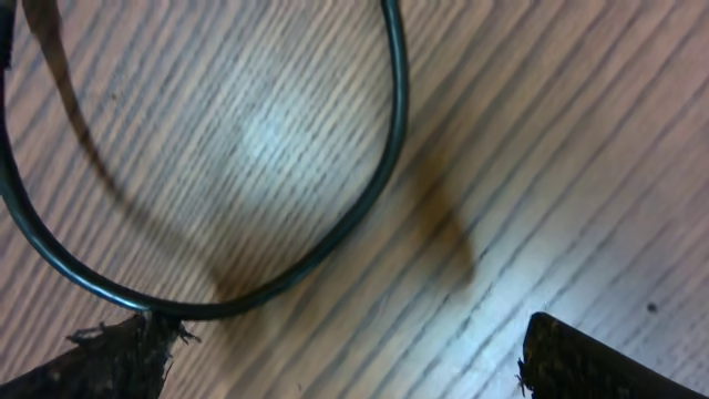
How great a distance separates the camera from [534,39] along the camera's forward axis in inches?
4.21

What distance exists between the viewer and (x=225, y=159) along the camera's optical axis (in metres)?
0.117

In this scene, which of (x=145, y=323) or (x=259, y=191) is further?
(x=259, y=191)

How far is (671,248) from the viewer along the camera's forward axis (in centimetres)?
11.5

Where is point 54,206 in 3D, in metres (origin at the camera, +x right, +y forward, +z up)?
(-0.102, 0.122, -0.003)

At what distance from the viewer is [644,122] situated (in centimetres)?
10.9

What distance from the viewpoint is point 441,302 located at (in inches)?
4.78

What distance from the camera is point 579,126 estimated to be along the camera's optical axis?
110 millimetres

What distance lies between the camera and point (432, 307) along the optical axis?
122 mm

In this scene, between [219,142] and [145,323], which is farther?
[219,142]

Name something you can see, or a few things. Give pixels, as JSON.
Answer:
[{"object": "curved cable", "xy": [394, 145]}]

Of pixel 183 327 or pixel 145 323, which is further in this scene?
pixel 183 327

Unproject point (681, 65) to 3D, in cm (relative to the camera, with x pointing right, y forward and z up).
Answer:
(9.8, 10.6, 3.9)

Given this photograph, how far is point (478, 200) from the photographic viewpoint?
115mm

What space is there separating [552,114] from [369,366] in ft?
0.337

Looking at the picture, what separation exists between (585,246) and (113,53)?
16.3 cm

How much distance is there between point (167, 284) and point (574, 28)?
154 mm

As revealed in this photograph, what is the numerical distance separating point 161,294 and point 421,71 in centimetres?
11.5
